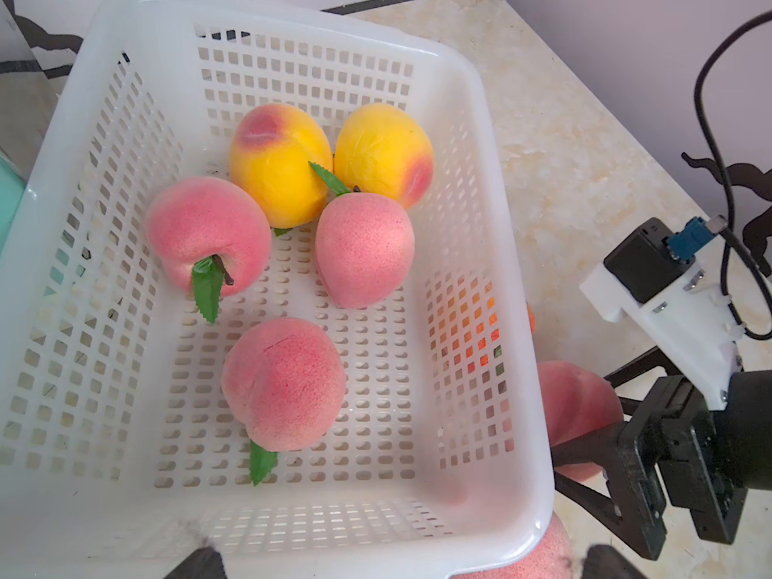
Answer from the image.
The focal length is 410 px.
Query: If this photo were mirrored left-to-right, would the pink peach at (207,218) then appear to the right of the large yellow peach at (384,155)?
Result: Yes.
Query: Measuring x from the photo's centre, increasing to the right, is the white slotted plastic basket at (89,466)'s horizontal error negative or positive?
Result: Negative.
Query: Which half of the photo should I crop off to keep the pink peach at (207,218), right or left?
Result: Right.
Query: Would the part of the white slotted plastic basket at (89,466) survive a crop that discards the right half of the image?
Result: Yes.
